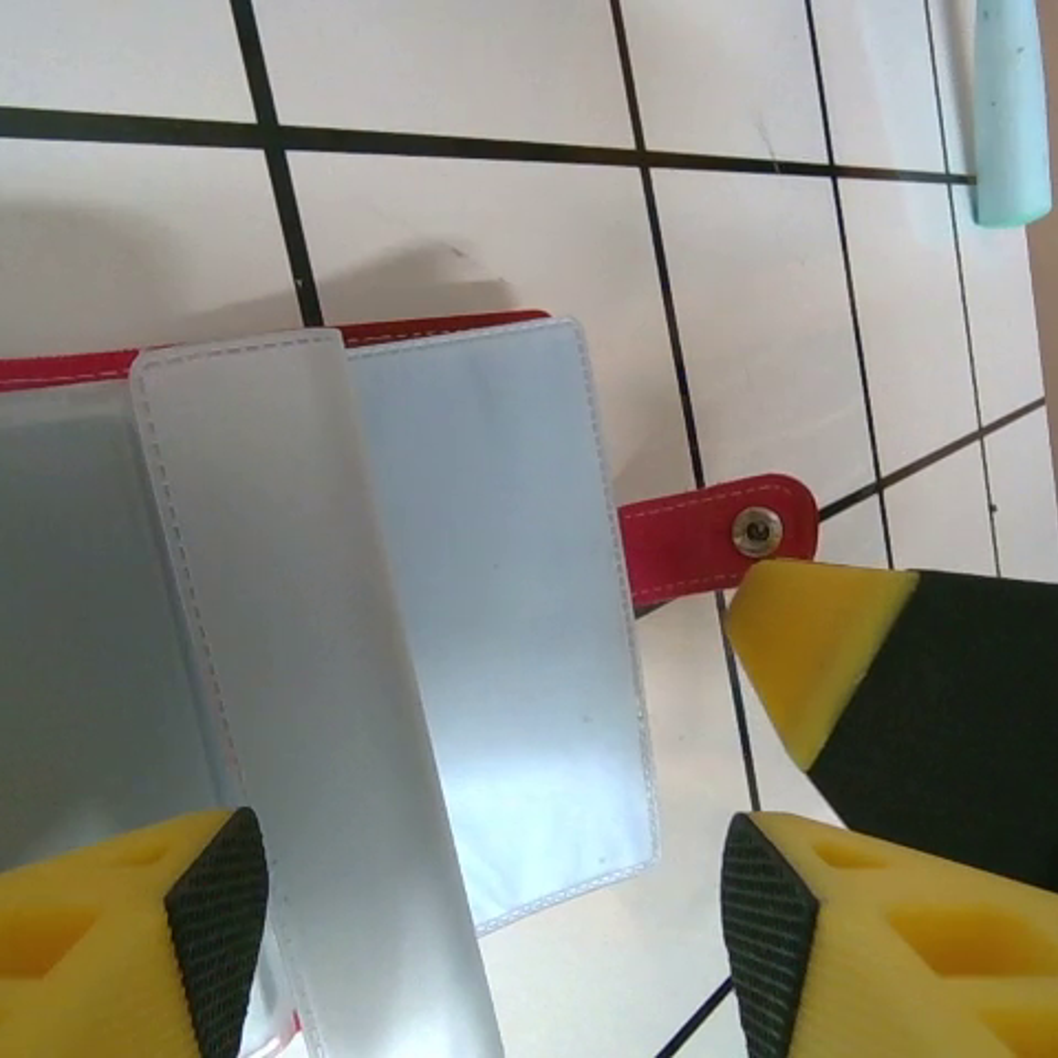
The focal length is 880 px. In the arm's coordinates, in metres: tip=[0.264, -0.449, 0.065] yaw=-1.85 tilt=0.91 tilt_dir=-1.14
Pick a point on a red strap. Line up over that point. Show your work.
Red strap: pixel (677, 545)
Going straight down, the gripper lands at: (356, 811)
Error right in the picture ~ 0.076 m
Error up in the picture ~ 0.037 m
Picture right, in the arm's axes = (cos(yaw), sin(yaw)) = (cos(-1.85), sin(-1.85)) = (-0.276, -0.961)
Picture up, in the arm's axes = (-sin(yaw), cos(yaw)) = (0.961, -0.276)
Move = error right * picture right + error up * picture up = 0.076 * (-0.276, -0.961) + 0.037 * (0.961, -0.276) = (0.015, -0.083) m
Goal = tip + move = (0.264, -0.449) + (0.015, -0.083) = (0.279, -0.532) m
Distance to move = sqrt(0.015**2 + (-0.083)**2) = 0.084 m
Lined up to begin with (within 0.02 m)? 0.084 >= 0.02, so no
